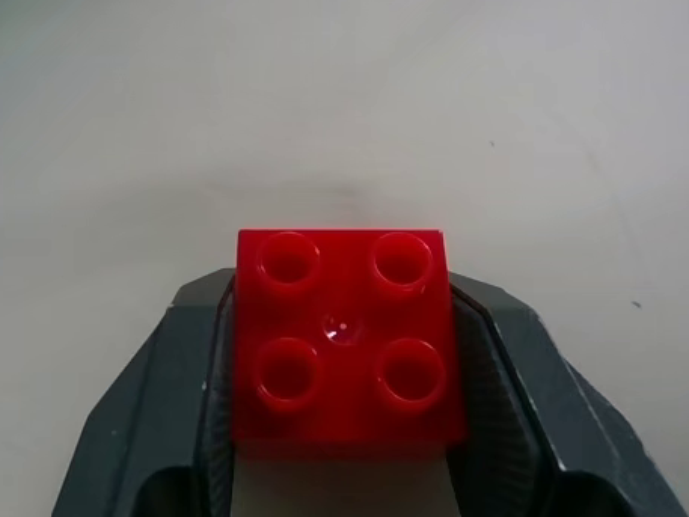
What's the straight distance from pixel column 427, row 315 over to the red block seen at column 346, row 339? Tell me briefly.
Best guess: 1.2 cm.
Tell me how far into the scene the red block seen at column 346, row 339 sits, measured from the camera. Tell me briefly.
Around 8.4 cm.
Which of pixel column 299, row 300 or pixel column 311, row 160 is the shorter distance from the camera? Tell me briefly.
Pixel column 299, row 300 is the nearer one.
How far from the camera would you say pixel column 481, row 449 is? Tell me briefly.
Depth: 7.7 cm.
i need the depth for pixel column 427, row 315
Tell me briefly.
8.6 cm.
